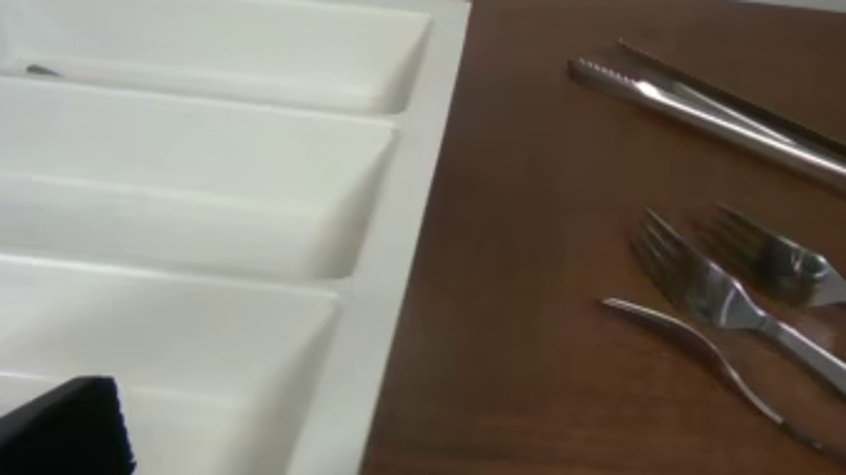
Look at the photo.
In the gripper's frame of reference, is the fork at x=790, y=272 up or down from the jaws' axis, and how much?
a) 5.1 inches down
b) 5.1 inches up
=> a
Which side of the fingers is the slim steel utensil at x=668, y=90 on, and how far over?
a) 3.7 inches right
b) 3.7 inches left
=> a
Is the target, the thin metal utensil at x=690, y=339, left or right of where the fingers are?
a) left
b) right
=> b
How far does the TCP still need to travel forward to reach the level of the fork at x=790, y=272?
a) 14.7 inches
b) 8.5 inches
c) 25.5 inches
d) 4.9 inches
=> b
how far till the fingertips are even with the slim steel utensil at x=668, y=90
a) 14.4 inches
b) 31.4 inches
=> a
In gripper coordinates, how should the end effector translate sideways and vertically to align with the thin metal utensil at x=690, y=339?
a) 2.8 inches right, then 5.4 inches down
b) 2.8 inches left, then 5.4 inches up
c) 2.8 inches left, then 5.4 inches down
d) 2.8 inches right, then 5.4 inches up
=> a
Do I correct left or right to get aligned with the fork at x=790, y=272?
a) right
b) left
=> a
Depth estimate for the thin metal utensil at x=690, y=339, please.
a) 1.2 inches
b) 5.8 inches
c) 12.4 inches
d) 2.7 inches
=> c
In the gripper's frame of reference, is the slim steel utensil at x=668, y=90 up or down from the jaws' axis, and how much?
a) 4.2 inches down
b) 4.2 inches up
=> a
